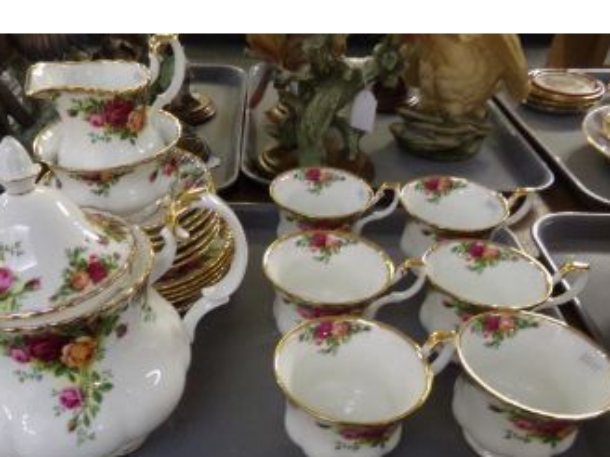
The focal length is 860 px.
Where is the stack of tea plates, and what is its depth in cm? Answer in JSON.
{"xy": [194, 242], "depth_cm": 58.7}
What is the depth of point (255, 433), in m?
0.538
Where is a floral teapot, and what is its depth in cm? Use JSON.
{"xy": [43, 329], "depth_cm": 43.4}
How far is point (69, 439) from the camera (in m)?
0.458
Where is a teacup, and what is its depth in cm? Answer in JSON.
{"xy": [488, 281], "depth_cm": 63.3}
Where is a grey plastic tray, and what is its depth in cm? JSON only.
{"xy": [259, 444], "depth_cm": 53.0}
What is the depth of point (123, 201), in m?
0.556
